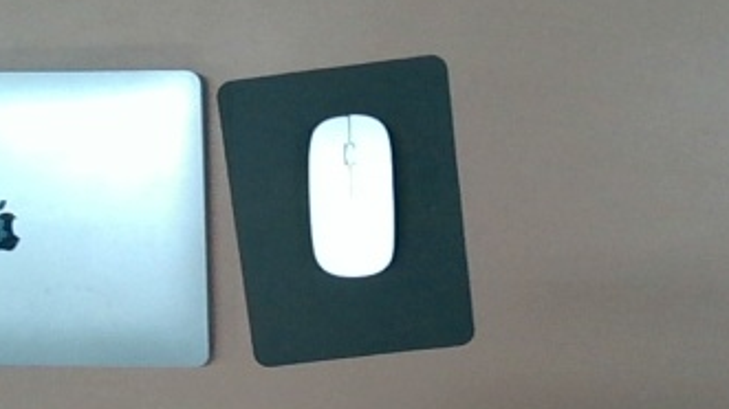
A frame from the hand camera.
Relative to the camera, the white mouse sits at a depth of 596 mm.
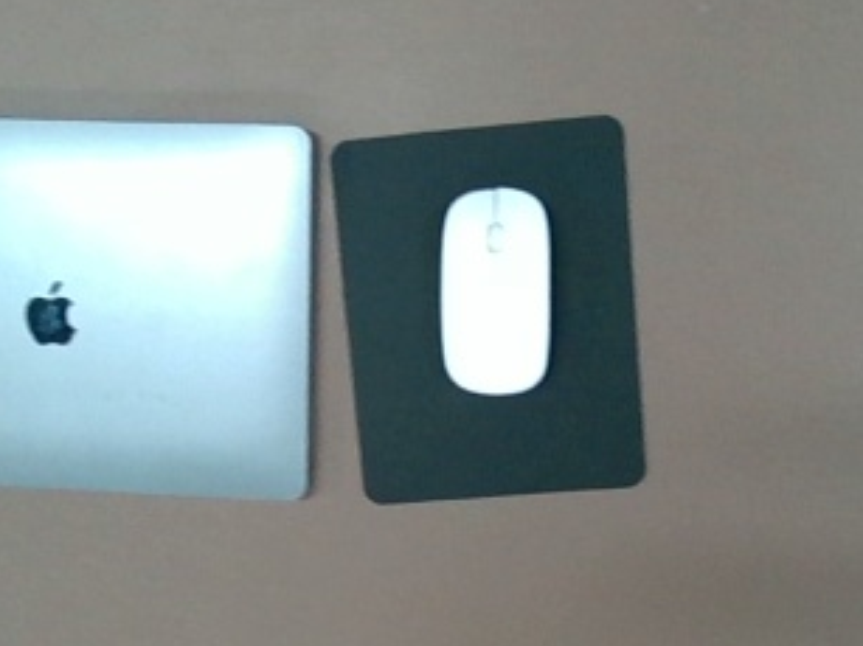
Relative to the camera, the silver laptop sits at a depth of 628 mm.
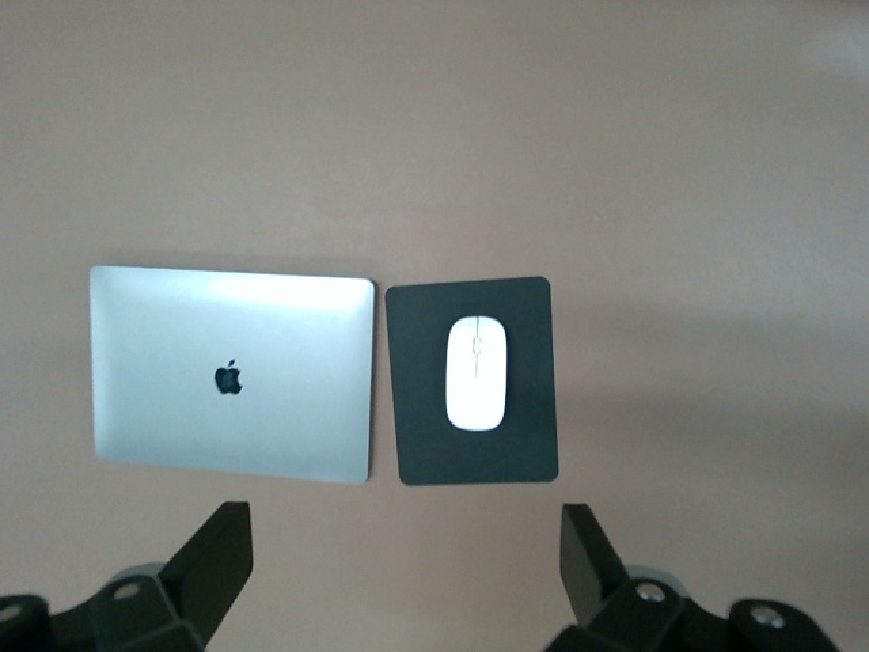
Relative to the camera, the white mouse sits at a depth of 512 mm.
